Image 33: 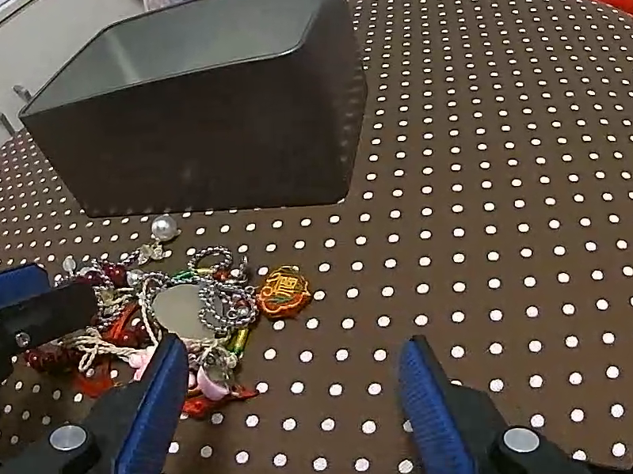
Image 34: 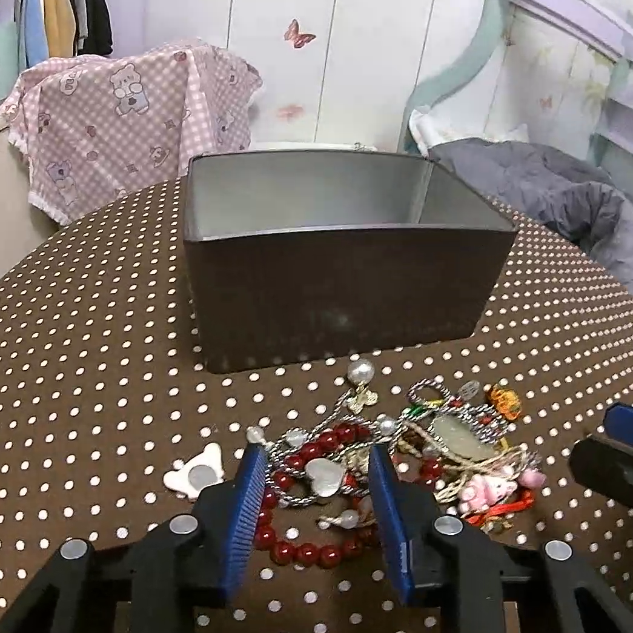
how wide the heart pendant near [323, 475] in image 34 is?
I'd estimate 1.3 cm.
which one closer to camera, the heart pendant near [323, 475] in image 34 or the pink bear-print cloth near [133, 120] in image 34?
The heart pendant sits closer.
